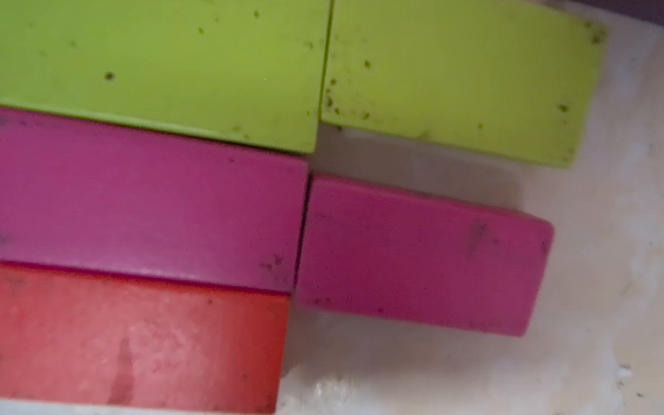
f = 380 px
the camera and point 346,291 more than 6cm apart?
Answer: yes
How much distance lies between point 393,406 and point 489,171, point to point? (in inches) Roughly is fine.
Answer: 3in
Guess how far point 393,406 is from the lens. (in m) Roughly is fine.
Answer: 0.11m
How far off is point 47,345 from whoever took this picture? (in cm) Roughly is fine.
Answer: 9cm
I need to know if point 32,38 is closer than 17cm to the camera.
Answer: yes
